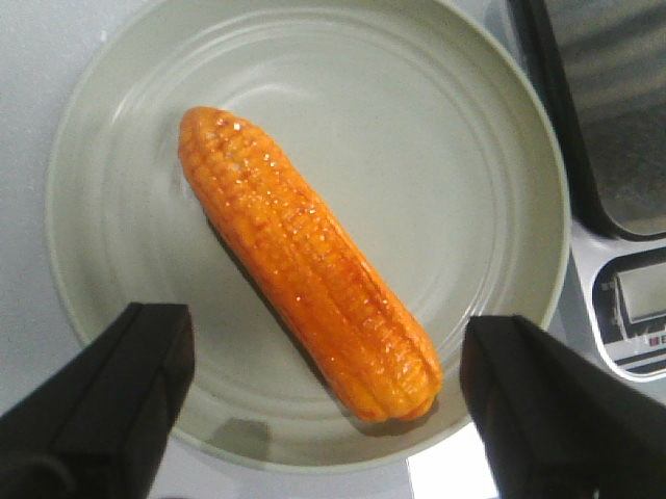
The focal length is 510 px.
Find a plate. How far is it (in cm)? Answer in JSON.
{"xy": [406, 114], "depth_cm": 22.8}
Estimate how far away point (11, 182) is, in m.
0.204
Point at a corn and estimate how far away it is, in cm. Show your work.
Pixel: (370, 348)
Edge pixels: (190, 110), (420, 415)
Apparent size = √((420 − 190)² + (415 − 110)²) = 382 px
Actual size ≈ 13.5 cm
Depth = focal length × actual size ÷ apparent size = 510 × 13.5 ÷ 382 = 18.0 cm
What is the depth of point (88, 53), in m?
0.217
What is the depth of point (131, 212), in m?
0.200
